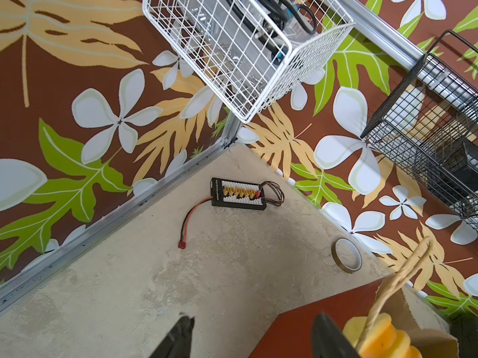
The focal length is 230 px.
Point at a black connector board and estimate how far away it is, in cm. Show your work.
Position in the image: (233, 193)
Edges: (210, 191), (263, 196)
Span in the image = √((263 − 210)² + (196 − 191)²) = 53 px
True span ≈ 13.5 cm
Depth = focal length × true span ÷ span in the image = 230 × 13.5 ÷ 53 = 58.6 cm
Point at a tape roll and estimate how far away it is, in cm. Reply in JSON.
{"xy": [342, 244], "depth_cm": 63.0}
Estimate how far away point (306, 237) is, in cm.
59.8
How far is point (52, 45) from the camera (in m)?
0.20
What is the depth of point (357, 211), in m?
0.66
